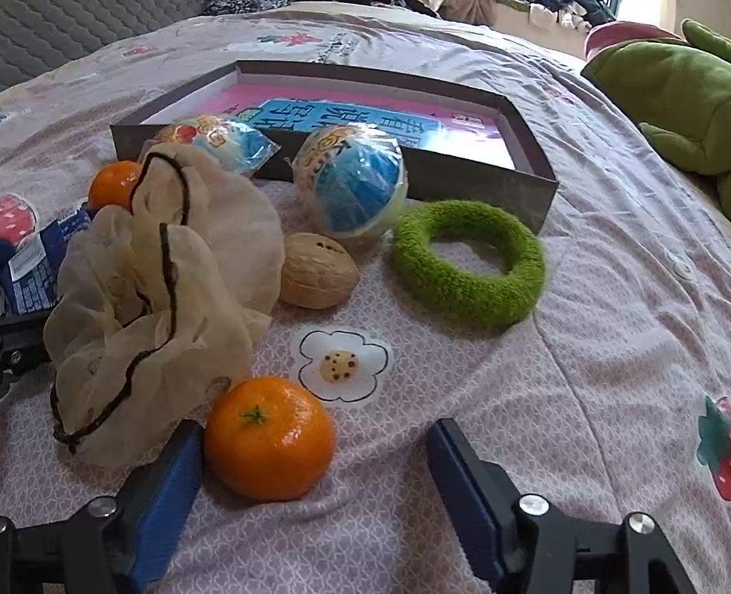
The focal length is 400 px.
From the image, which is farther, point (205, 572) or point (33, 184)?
point (33, 184)

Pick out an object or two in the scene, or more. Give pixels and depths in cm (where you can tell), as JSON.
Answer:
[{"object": "green fuzzy ring", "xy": [470, 264]}, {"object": "cream gauze scrunchie", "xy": [157, 296], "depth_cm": 10.5}, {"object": "blue wrapped ball", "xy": [353, 185], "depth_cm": 15.2}, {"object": "walnut", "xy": [320, 270], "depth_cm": 14.1}, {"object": "shallow dark box", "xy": [480, 185], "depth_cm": 22.0}]

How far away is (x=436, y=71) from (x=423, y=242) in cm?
47.4

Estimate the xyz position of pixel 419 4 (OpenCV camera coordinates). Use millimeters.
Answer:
(365, -1684, 1846)

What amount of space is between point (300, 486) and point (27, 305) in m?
0.134

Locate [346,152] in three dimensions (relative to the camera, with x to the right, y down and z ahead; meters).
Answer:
(-0.007, -0.058, 0.155)

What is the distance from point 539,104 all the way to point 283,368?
0.535 metres

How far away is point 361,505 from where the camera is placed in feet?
0.352

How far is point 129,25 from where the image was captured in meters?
0.759

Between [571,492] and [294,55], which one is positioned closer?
[571,492]

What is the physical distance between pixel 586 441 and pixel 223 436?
5.01 inches

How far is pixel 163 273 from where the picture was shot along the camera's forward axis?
3.95 inches

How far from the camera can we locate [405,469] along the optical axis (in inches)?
4.61

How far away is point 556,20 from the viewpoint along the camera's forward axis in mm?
2040

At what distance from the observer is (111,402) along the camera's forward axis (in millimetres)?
92

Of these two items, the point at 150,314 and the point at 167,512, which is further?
the point at 150,314

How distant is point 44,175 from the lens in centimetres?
22.6

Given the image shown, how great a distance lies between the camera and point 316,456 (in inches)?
3.95
